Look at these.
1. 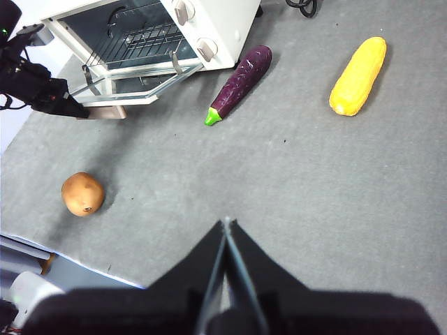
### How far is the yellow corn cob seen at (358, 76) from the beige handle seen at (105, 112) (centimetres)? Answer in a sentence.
The actual distance between the yellow corn cob seen at (358, 76) and the beige handle seen at (105, 112) is close to 40.7 cm.

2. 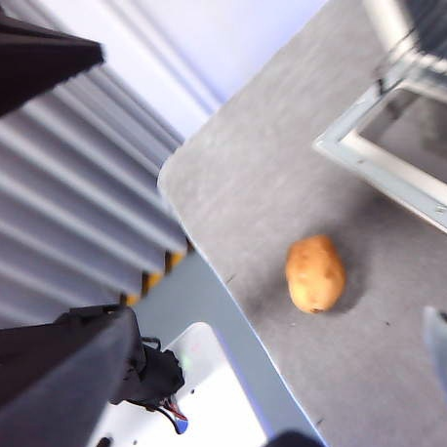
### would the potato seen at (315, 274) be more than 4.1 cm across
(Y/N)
Y.

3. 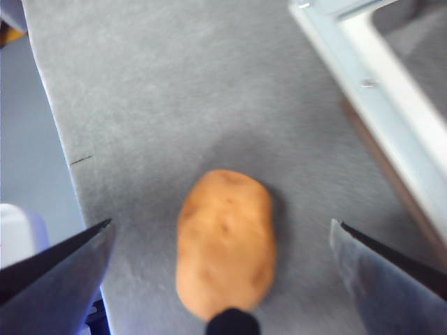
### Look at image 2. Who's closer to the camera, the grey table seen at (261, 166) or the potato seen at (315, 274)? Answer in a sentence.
Between the potato seen at (315, 274) and the grey table seen at (261, 166), the nearer to the camera turns out to be the potato.

